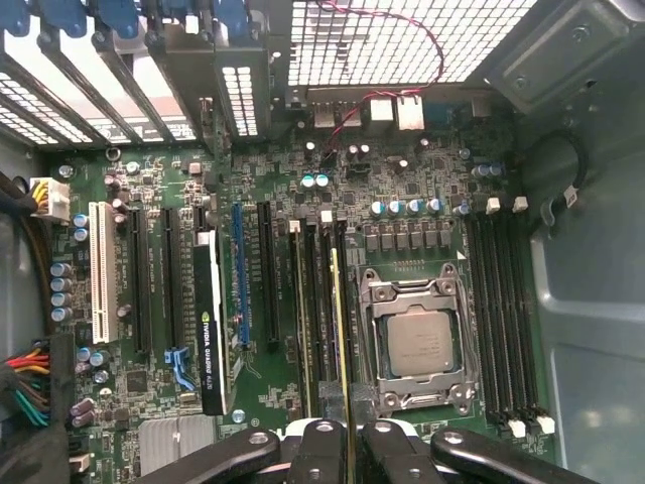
camera-to-point at x=184, y=402 distance: 251 mm
camera range to the point at x=18, y=180: 235 mm
the CPU socket at pixel x=420, y=344 ↔ the point at x=539, y=108 distance: 162 mm
